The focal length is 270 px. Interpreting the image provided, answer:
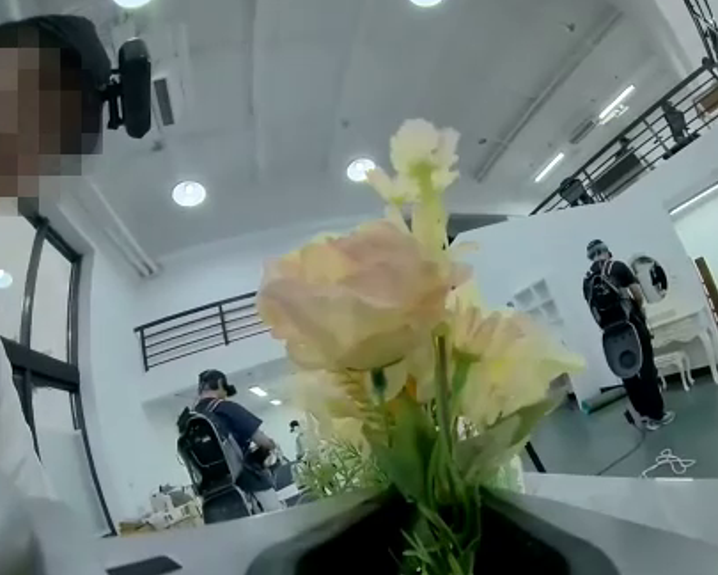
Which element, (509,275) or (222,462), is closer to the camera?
(222,462)

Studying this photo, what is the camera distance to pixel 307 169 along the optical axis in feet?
18.864

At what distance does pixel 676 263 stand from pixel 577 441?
7.265 feet

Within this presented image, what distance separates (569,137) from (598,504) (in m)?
8.749

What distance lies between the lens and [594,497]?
0.903 feet

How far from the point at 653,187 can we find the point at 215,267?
299.16 inches

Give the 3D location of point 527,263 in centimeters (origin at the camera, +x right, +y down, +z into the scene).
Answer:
(242.1, -46.2, 348.4)

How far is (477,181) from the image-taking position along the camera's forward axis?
721.8 cm

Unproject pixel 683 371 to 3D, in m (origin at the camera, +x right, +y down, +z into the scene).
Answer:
(3.015, 0.599, 1.255)

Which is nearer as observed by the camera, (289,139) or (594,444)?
(594,444)

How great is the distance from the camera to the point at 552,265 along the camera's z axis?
3079 millimetres

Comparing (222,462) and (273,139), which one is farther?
(273,139)

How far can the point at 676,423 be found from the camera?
938 mm

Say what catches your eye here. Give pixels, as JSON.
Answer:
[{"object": "yellow flowers", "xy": [394, 325]}]

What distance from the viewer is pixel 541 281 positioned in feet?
10.586

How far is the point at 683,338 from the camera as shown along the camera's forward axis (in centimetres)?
129.8

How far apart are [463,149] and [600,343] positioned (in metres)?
5.541

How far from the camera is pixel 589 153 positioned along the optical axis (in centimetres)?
550.5
